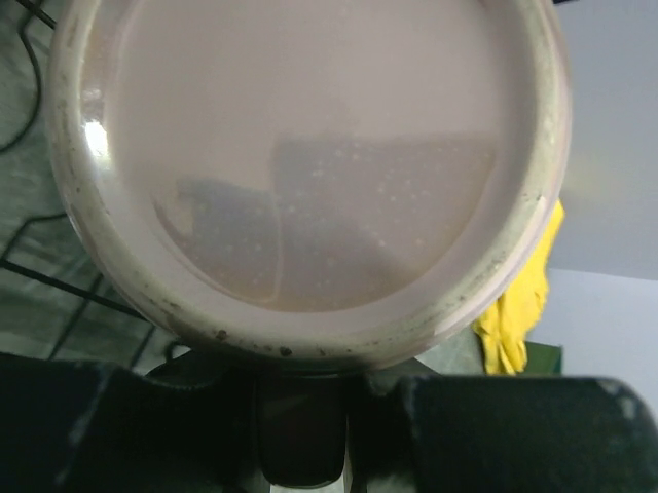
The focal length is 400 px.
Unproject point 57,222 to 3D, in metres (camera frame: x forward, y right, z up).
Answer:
(0.173, -0.118, 0.012)

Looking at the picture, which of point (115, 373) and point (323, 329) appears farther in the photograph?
point (323, 329)

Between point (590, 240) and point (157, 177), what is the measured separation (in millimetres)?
902

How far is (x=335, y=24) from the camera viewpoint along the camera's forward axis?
0.080 meters

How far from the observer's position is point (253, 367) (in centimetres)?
7.8

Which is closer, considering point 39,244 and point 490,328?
point 39,244

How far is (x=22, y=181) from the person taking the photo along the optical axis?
162 mm

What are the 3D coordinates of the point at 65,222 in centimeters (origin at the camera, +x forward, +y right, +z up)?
(17.6, -11.6, 1.2)

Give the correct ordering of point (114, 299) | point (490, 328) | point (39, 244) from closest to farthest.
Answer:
1. point (39, 244)
2. point (114, 299)
3. point (490, 328)

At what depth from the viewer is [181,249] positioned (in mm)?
78

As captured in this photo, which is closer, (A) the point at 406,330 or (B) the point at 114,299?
(A) the point at 406,330

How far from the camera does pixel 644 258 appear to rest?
774 millimetres

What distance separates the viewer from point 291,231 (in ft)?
0.256

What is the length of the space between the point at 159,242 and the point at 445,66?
66 millimetres

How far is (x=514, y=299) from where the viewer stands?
64.1 centimetres

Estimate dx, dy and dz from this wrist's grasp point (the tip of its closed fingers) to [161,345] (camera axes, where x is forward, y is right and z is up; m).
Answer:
(0.077, -0.088, -0.037)

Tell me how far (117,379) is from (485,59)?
83 mm

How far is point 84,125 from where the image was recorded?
0.251ft

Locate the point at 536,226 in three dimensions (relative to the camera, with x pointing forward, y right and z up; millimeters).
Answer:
(77, 40, 4)

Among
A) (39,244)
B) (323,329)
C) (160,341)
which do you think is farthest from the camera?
(160,341)

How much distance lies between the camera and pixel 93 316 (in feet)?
0.640

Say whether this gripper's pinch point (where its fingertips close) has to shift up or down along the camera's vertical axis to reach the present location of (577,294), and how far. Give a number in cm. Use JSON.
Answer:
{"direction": "down", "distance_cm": 8.4}

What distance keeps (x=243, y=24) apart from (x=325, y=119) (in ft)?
0.084

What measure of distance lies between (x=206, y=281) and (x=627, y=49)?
552 millimetres

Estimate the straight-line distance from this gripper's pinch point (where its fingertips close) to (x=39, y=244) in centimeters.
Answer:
12.0

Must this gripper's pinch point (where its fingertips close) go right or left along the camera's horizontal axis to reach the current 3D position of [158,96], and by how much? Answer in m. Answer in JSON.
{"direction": "left", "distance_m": 0.028}

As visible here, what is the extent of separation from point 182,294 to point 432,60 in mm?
67
